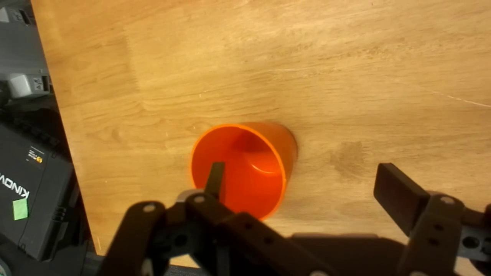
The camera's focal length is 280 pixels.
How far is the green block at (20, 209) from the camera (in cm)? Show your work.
True size: about 7.8 cm
Edges: (19, 199), (21, 218)
Size in the image = sqrt((21 - 19)^2 + (218 - 199)^2) = 19 px
Distance from the camera = focal length * true size / size in the image = 280 * 7.8 / 19 = 114.9 cm
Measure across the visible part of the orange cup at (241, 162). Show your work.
True size: about 7.5 cm
Edges: (194, 146), (288, 179)
Size in the image = sqrt((288 - 194)^2 + (179 - 146)^2) = 100 px
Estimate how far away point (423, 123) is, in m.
0.22
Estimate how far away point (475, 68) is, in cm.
20.5
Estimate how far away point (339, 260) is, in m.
0.08
